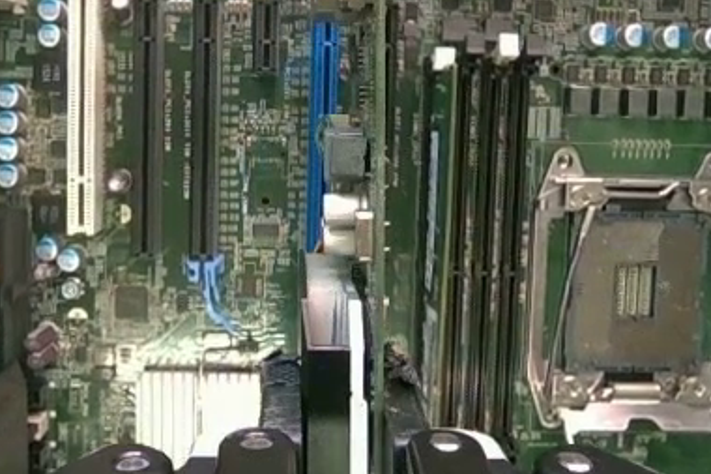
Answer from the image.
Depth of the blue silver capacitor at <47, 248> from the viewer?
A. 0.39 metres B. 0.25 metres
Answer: B
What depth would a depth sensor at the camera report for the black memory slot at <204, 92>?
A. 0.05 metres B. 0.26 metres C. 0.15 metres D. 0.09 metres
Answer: B
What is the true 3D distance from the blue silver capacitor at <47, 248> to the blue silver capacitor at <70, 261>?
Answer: 0.01 metres
